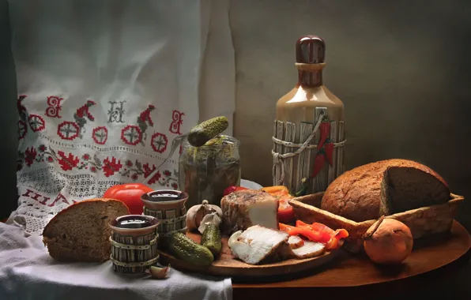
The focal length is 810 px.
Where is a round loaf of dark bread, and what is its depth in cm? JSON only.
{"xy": [368, 190], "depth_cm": 129.6}
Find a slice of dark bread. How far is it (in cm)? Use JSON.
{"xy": [83, 230], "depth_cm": 123.6}
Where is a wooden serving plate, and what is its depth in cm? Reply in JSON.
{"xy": [243, 268], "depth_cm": 118.4}
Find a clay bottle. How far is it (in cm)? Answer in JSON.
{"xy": [303, 125], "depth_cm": 141.3}
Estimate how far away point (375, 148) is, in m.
1.65
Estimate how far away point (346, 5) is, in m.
1.59
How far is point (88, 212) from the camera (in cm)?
123.7
